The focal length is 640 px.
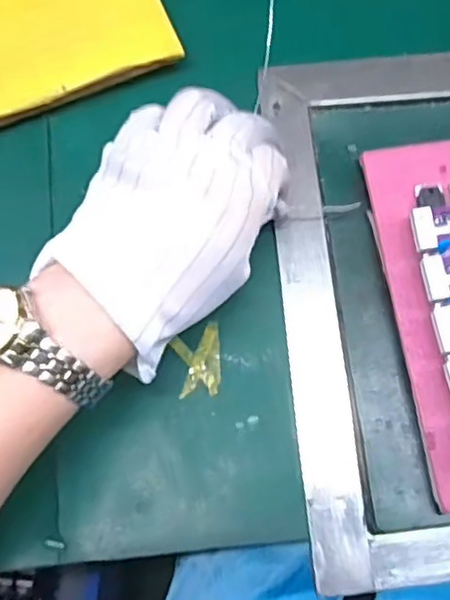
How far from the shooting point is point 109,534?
12.96 inches

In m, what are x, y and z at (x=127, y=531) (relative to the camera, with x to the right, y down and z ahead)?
(-0.047, 0.112, 0.329)

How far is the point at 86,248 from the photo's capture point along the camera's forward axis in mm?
281

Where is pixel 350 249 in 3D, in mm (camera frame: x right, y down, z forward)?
(73, -30, 367)

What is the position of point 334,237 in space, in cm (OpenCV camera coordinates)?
(6.4, -3.7, 36.9)

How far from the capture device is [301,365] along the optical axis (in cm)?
34.5

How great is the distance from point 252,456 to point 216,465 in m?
0.02

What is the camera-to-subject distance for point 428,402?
0.33 meters

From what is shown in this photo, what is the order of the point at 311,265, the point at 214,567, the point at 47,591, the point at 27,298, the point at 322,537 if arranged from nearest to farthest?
the point at 27,298 → the point at 322,537 → the point at 311,265 → the point at 214,567 → the point at 47,591

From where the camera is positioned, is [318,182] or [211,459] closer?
[211,459]

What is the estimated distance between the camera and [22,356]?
260 mm

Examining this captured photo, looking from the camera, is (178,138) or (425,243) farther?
(425,243)

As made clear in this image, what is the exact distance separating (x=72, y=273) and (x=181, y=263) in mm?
46

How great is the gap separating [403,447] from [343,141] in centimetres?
18.0

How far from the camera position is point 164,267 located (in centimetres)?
27.5

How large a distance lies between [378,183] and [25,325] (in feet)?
0.69

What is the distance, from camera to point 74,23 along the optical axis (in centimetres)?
39.0

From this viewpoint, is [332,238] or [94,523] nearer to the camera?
[94,523]

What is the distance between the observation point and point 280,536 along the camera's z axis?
326mm

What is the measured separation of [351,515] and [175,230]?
0.17 meters

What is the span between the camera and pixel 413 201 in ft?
1.17

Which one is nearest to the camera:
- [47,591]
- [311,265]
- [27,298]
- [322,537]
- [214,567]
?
[27,298]

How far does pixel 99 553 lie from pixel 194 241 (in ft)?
0.54
